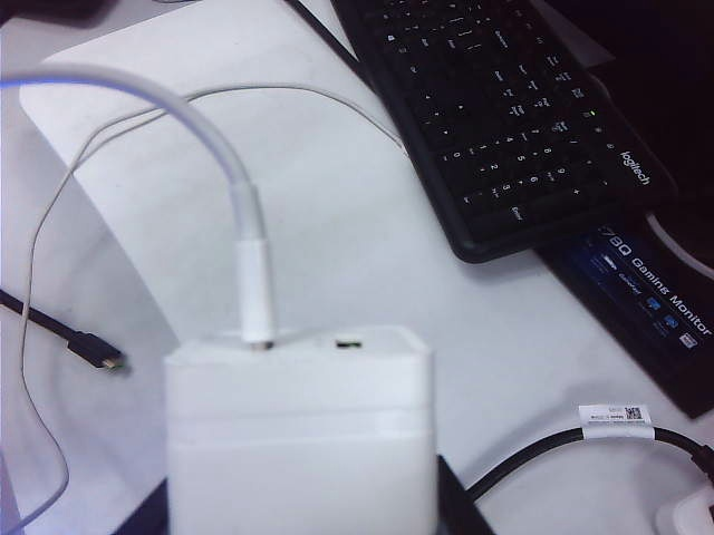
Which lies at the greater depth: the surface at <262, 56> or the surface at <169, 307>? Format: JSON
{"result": "surface at <262, 56>"}
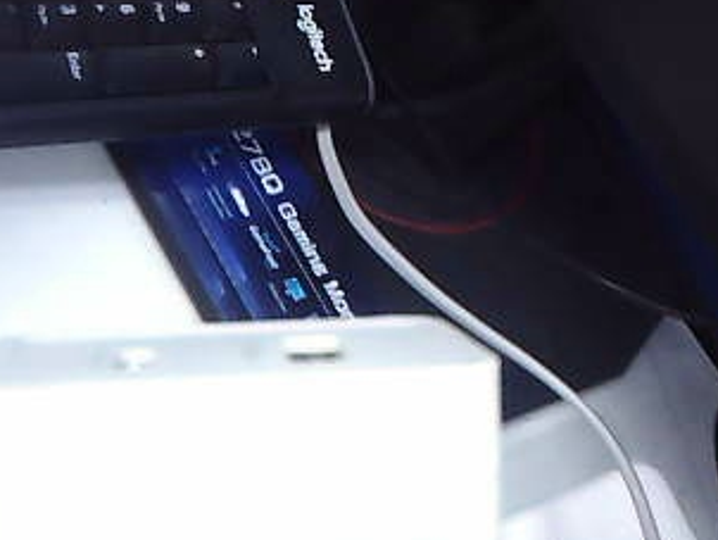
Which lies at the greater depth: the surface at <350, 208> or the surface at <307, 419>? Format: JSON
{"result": "surface at <350, 208>"}
